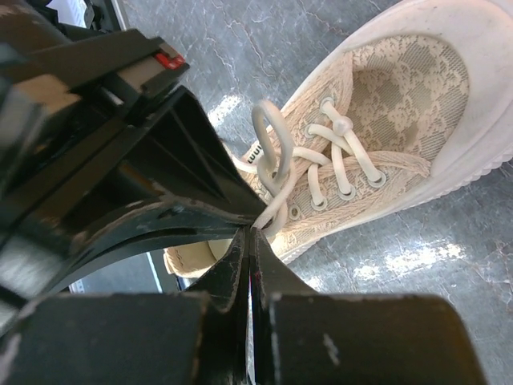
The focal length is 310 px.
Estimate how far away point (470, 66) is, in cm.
11.9
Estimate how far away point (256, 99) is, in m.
0.265
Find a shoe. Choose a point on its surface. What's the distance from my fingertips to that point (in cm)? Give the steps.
Where the fingertips would meet: pixel (251, 237), depth: about 14.9 cm
Shoe: pixel (401, 118), depth: about 15.5 cm
Forward = object depth - fingertip depth = 15.5 - 14.9 = 0.6 cm
Right of the fingertips: about 7.5 cm
Down from the fingertips: about -5.8 cm
Distance = sqrt(forward^2 + right^2 + down^2) = sqrt(0.6^2 + 7.5^2 + (-5.8)^2) = 9.5 cm
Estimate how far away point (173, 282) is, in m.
0.396
